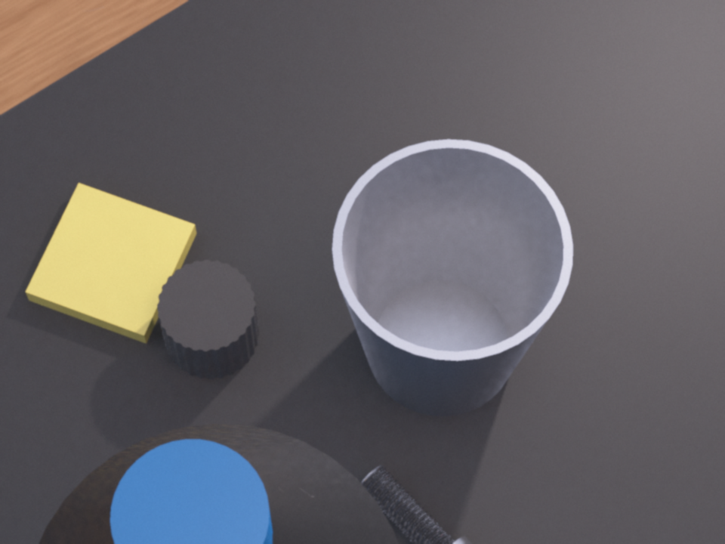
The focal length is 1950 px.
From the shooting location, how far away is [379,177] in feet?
2.11

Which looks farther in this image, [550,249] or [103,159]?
[103,159]

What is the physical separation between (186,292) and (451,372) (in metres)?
0.11

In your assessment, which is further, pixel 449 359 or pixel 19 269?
pixel 19 269

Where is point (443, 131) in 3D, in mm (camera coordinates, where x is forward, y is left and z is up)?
(747, -31, 54)

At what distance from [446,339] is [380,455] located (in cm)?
4.9

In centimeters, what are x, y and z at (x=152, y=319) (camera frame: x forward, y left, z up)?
(70.9, 7.6, -1.7)

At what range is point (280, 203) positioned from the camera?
73.5 cm

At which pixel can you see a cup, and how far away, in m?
(450, 270), 0.712 m

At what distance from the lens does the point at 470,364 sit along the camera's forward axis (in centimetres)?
62.2

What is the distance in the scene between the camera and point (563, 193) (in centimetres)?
73.7

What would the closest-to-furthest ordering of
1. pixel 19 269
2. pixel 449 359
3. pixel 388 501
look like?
pixel 449 359 < pixel 388 501 < pixel 19 269

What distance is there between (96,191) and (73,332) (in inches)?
2.14

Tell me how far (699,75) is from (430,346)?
156 mm

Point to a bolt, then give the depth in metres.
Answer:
(405, 510), 0.674 metres

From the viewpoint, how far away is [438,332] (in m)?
0.71

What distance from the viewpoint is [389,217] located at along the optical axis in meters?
0.67

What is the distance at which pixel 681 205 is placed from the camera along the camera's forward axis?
0.73m

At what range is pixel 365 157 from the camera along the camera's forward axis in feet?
2.44
